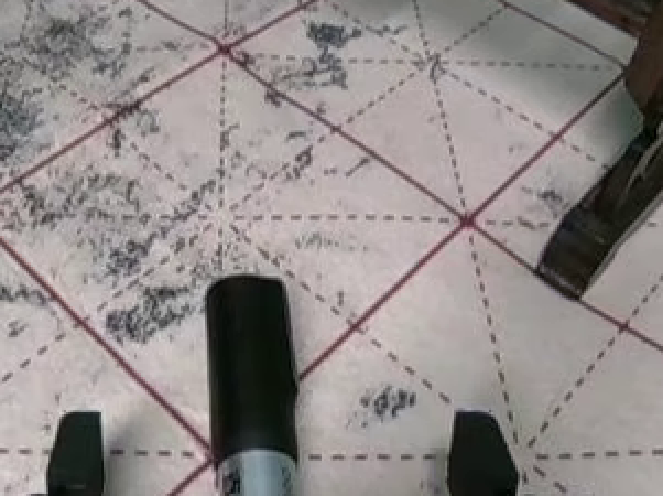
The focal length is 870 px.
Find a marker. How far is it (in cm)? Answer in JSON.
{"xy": [250, 320], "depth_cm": 20.3}
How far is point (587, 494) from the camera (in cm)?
19.4
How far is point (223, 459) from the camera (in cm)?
18.6
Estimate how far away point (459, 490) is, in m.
0.150
